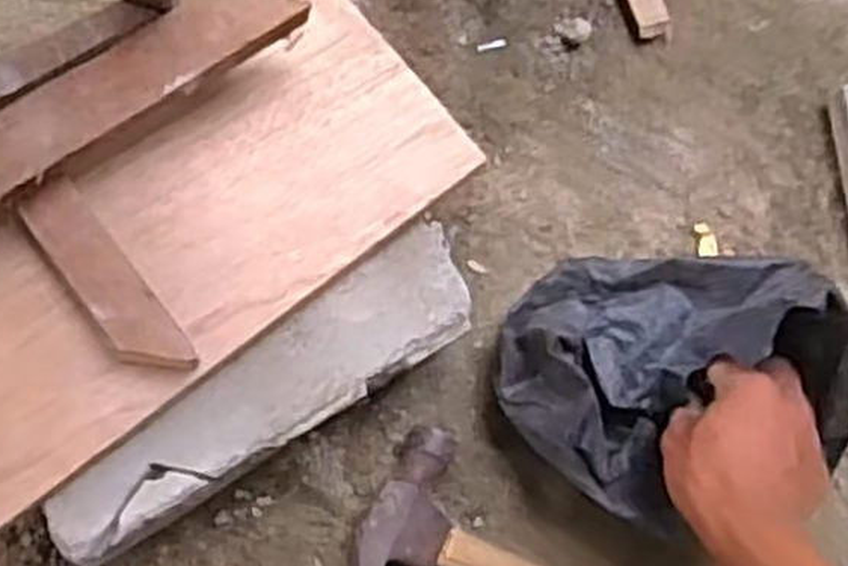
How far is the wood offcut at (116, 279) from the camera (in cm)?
53.0
